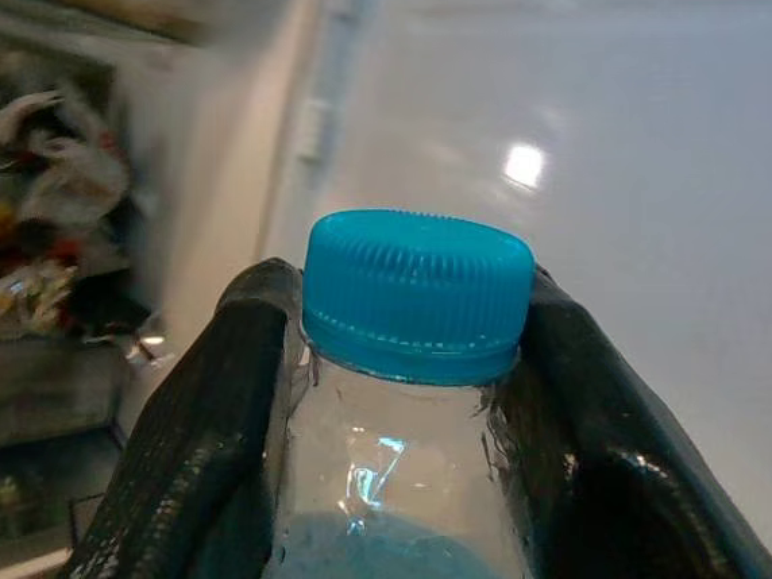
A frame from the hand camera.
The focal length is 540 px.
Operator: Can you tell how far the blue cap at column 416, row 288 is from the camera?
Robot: about 6.4 cm
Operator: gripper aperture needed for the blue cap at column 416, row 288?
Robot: about 2.9 cm
